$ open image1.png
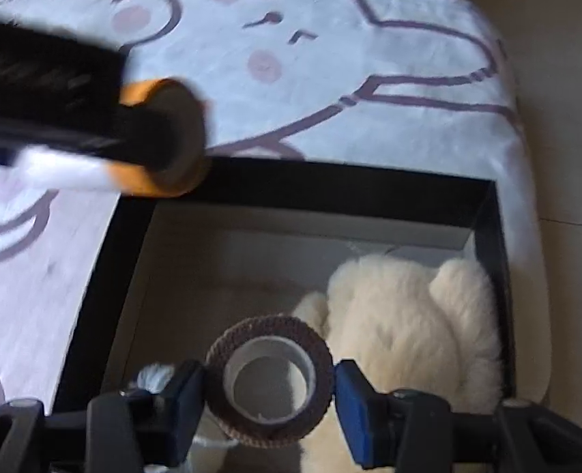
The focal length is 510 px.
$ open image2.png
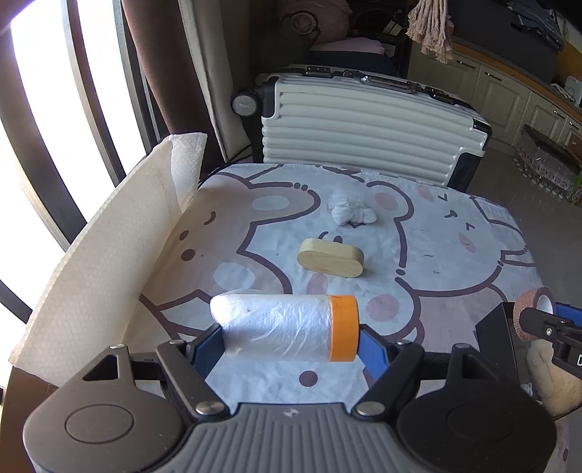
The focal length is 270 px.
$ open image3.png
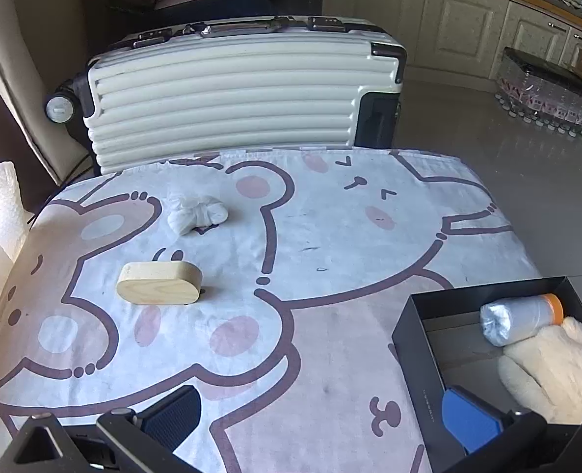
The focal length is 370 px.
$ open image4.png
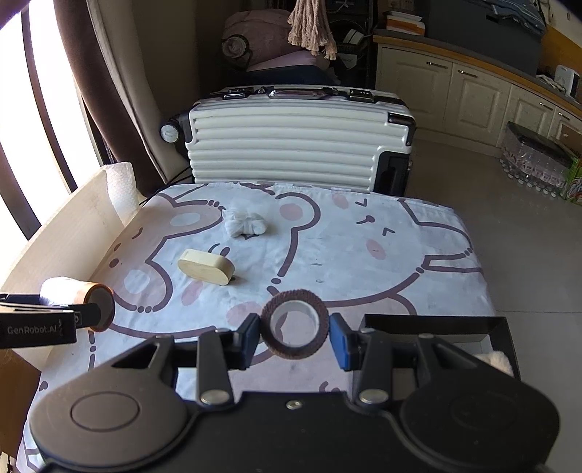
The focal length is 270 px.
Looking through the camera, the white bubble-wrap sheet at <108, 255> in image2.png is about 283 millimeters away.
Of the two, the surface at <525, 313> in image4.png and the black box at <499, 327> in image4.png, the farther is the surface at <525, 313> in image4.png.
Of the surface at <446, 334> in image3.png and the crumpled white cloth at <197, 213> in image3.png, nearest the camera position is the surface at <446, 334> in image3.png.
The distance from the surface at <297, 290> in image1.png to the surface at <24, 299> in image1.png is 180 millimeters.
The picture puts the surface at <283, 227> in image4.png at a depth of 485 millimeters.
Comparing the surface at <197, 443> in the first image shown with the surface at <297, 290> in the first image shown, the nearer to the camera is the surface at <197, 443> in the first image shown.
